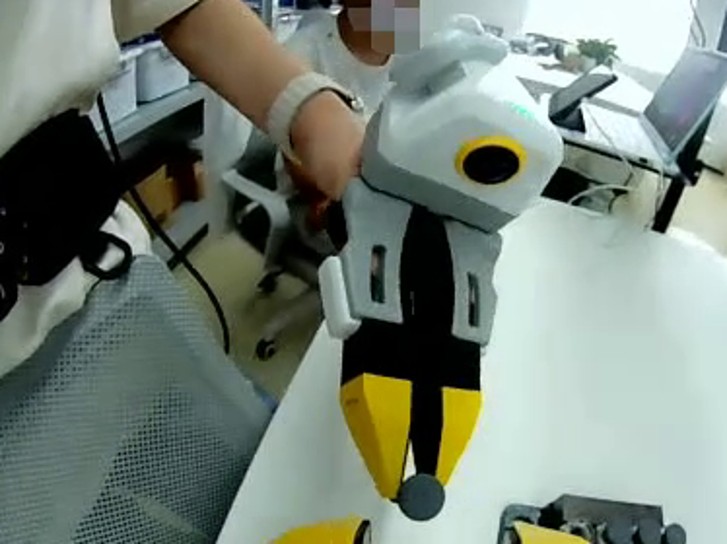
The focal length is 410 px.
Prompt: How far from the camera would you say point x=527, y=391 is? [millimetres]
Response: Roughly 323 millimeters.

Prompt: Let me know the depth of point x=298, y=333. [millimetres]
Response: 1324 millimeters, roughly.

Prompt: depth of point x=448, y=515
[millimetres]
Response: I'd estimate 240 millimeters.

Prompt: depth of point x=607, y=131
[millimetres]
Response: It's 649 millimeters away.

